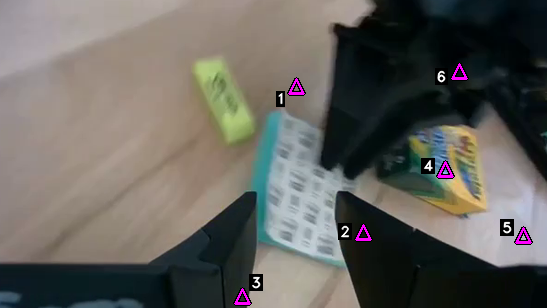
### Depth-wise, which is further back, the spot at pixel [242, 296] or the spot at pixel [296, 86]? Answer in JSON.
{"answer": "spot at pixel [296, 86]"}

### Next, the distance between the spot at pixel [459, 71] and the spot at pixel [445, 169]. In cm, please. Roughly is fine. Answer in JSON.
{"answer_cm": 10}

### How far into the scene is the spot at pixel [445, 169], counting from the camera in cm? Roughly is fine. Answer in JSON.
{"answer_cm": 23}

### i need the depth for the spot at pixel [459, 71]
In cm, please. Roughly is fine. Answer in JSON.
{"answer_cm": 15}

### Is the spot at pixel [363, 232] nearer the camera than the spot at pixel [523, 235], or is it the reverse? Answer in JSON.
{"answer": "spot at pixel [363, 232]"}

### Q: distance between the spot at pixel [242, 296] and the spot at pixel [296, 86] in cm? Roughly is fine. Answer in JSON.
{"answer_cm": 16}

